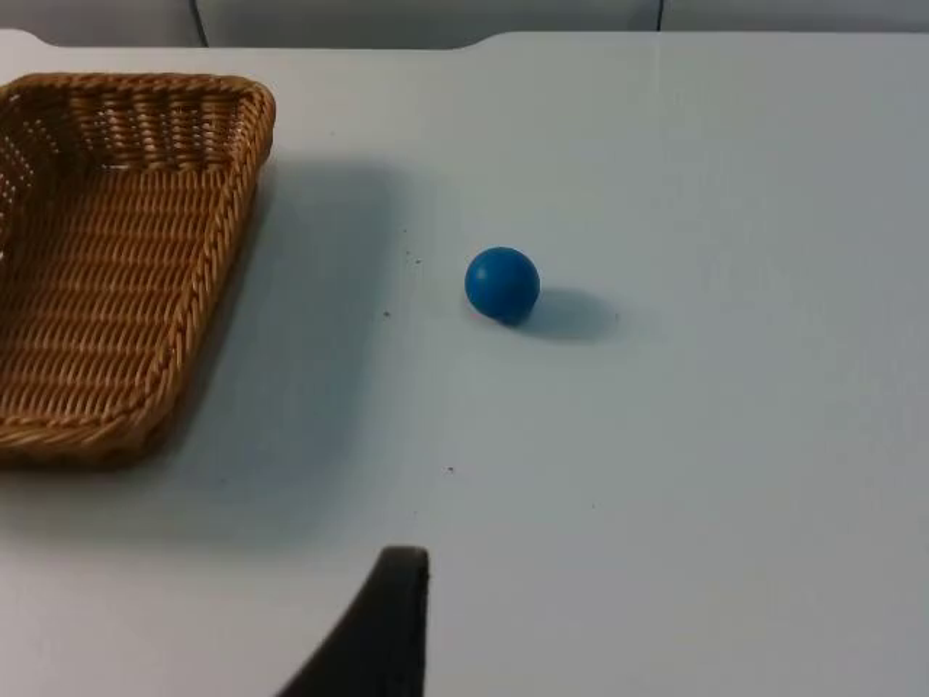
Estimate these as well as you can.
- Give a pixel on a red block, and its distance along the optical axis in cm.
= not in frame
